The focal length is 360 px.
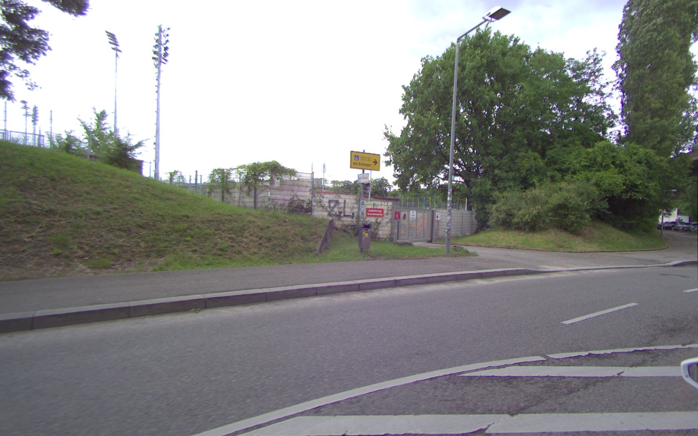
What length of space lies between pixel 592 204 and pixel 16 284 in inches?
1024

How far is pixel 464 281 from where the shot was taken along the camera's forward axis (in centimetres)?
887

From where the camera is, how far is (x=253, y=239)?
11708 millimetres

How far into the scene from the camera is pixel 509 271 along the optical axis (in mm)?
10719

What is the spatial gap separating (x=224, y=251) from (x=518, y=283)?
26.6 feet

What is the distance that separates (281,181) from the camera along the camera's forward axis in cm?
1468

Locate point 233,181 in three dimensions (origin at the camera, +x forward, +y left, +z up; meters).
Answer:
(15.90, 5.23, 1.67)

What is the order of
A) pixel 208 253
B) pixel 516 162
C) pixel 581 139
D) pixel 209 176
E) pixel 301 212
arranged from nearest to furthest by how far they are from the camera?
pixel 208 253 < pixel 301 212 < pixel 209 176 < pixel 516 162 < pixel 581 139

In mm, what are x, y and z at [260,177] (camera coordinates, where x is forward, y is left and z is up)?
(14755, 3771, 1700)

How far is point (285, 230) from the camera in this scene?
1270 cm

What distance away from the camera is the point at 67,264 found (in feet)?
26.8

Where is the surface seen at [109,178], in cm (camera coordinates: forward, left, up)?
(1199, 810, 136)

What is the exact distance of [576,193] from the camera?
71.9ft

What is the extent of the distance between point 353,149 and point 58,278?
883cm

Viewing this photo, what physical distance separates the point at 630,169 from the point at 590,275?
55.0ft

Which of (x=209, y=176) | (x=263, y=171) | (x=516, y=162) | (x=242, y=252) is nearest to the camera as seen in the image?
(x=242, y=252)

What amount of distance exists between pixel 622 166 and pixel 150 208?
2655 centimetres

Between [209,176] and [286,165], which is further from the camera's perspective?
[209,176]

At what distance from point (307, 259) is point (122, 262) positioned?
4.92 meters

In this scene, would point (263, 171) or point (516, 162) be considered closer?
point (263, 171)

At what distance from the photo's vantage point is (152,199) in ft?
38.4

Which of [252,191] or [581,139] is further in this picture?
[581,139]

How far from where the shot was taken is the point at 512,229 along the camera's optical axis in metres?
21.6
